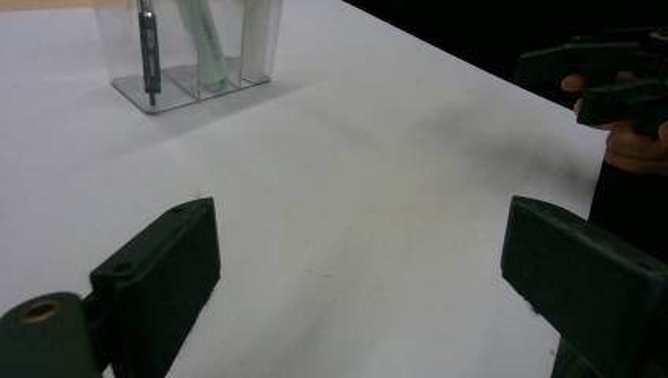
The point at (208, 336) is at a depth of 152 mm.
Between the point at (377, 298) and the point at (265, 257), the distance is 66 mm.
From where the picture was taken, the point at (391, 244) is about 219 mm away.
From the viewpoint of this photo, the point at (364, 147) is 294 mm away.
